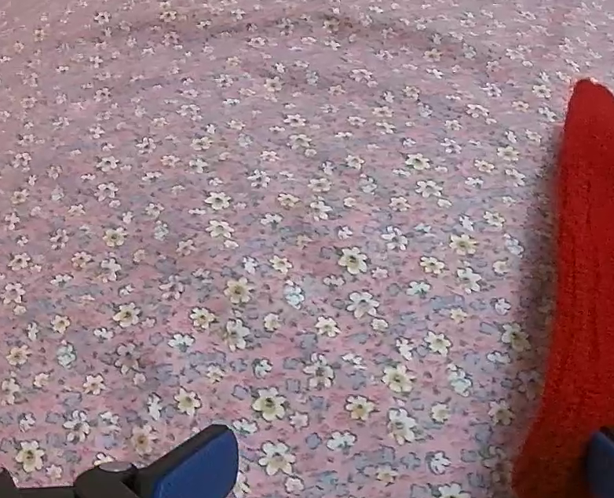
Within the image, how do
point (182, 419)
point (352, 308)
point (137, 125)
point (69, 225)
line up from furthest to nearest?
point (137, 125) > point (69, 225) > point (352, 308) > point (182, 419)

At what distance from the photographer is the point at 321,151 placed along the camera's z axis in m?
0.290

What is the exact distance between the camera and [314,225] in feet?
0.839

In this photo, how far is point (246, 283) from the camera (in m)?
0.237

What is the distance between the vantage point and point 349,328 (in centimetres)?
22.3

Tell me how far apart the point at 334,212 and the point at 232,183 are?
2.06 inches

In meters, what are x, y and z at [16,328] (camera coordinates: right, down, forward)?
(-0.126, 0.031, 0.231)

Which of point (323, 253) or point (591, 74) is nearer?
point (323, 253)

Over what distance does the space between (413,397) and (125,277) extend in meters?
0.132

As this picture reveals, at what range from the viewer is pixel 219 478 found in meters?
0.130

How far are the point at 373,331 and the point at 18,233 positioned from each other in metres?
0.181

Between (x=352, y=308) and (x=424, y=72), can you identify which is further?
(x=424, y=72)

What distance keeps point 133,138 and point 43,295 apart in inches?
4.10

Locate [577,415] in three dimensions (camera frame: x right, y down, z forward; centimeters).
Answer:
(7.8, 4.8, 15.3)

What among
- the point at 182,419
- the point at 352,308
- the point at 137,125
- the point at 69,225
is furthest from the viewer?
the point at 137,125

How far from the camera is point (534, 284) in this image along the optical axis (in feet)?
0.748

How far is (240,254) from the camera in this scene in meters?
0.246

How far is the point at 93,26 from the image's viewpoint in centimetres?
40.4

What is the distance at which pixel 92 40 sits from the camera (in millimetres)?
389

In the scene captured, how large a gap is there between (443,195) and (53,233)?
185 millimetres

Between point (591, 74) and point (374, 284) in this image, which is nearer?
point (374, 284)

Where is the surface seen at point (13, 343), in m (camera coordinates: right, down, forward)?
(-0.126, 0.037, 0.225)
